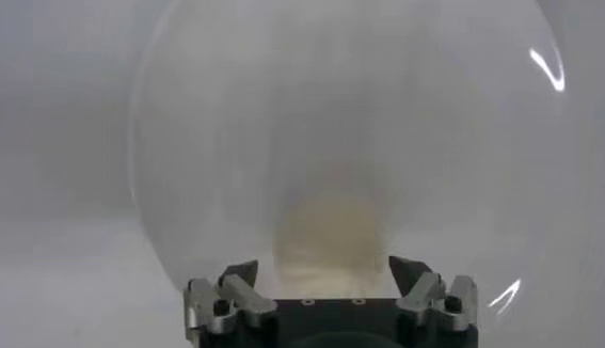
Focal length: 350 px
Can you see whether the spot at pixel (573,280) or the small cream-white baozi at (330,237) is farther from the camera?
spot at pixel (573,280)
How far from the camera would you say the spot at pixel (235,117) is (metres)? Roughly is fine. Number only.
0.23
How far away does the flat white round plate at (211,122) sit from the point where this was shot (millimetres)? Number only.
227
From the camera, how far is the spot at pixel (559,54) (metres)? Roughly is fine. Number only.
0.25
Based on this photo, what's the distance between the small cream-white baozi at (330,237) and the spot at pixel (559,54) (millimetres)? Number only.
213
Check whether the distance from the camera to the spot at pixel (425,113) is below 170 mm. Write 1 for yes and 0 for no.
0
